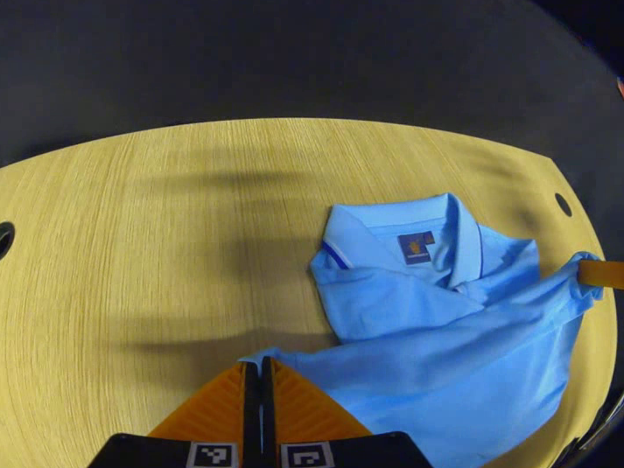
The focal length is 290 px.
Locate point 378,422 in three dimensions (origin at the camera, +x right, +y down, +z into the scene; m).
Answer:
(0.058, 0.155, 0.160)

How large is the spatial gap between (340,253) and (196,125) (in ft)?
0.807

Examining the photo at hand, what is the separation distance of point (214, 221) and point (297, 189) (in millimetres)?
89

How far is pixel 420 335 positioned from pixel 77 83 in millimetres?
407

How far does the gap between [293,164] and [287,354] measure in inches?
8.32

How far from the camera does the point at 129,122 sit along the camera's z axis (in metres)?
0.251

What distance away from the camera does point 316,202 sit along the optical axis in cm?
26.7

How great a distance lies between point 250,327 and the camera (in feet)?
0.633

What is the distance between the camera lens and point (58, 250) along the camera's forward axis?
0.187 m

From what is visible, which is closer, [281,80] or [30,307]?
[30,307]

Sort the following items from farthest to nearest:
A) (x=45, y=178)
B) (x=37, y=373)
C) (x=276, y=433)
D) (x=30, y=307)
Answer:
(x=45, y=178) > (x=30, y=307) > (x=37, y=373) > (x=276, y=433)

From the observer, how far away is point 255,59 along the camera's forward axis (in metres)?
0.227

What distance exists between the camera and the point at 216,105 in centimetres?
27.4

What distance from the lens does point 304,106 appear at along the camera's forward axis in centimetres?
31.1

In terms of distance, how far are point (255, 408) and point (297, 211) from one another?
0.197 metres

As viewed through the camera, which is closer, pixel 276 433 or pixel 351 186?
pixel 276 433

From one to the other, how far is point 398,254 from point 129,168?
0.968 ft

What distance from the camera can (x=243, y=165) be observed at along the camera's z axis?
27.8cm

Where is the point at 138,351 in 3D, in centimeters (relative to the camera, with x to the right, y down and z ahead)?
(-12.7, 10.0, 16.3)

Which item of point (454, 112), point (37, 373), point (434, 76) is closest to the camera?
point (37, 373)

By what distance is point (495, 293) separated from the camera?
0.230 m

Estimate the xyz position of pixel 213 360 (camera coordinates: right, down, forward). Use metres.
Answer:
(-0.068, 0.104, 0.173)
